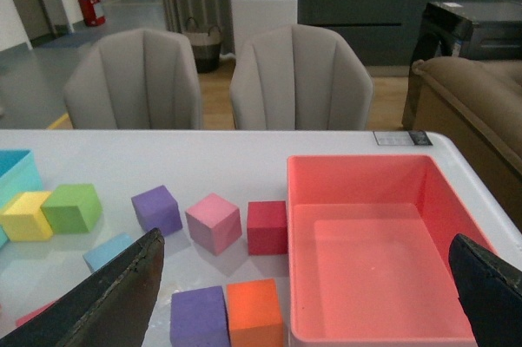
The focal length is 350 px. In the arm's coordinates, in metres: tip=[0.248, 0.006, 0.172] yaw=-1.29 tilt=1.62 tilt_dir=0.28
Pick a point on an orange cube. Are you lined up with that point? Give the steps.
Orange cube: at (255, 322)
Where the gripper would land if lowered straight down: below the picture
Error right in the picture ≈ -0.040 m
Error up in the picture ≈ 0.183 m
Picture right, in the arm's axes = (cos(yaw), sin(yaw)) = (cos(-1.29), sin(-1.29)) = (0.277, -0.961)
Picture up, in the arm's axes = (-sin(yaw), cos(yaw)) = (0.961, 0.277)
Move = error right × picture right + error up × picture up = -0.040 × (0.277, -0.961) + 0.183 × (0.961, 0.277) = (0.165, 0.089) m
Target = tip + move = (0.248, 0.006) + (0.165, 0.089) = (0.413, 0.095) m
Length of the move = √(0.165² + 0.089²) = 0.187 m
Lined up (within 0.02 m)? 0.187 ≥ 0.02, so no
